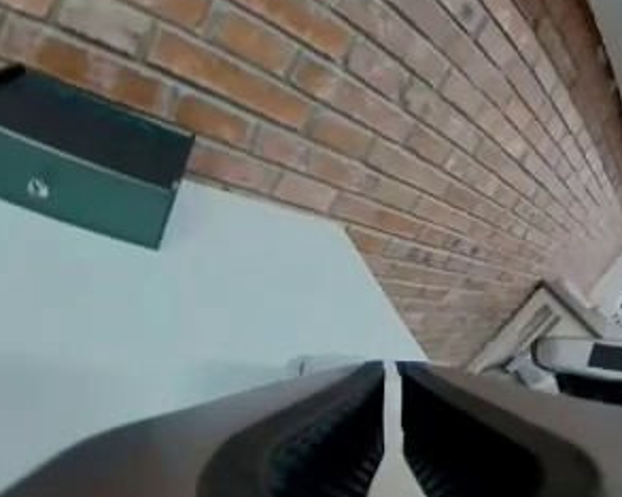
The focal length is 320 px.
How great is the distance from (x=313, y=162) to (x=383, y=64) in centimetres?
19.3

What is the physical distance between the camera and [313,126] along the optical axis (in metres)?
0.477

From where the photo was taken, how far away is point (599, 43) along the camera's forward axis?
49.4cm

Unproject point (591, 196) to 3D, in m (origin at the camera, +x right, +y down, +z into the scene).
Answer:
(1.106, -0.187, 0.954)

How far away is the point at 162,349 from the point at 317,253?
0.281 m

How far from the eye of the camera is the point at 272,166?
50.2cm

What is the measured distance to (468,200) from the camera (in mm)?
705

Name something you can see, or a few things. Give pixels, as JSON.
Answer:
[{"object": "box", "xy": [64, 153]}]

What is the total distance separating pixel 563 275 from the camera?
1.360m

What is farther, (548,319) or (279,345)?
(548,319)

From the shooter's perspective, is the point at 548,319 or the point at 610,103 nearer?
the point at 610,103

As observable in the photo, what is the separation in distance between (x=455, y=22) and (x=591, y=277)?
2.194 m

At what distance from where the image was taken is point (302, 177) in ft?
1.736

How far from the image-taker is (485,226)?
799 mm

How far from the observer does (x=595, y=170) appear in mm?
849

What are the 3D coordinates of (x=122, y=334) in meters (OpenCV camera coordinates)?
(-0.148, 0.067, 0.245)

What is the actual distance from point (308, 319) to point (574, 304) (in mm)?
1457

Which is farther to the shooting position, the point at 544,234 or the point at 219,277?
the point at 544,234
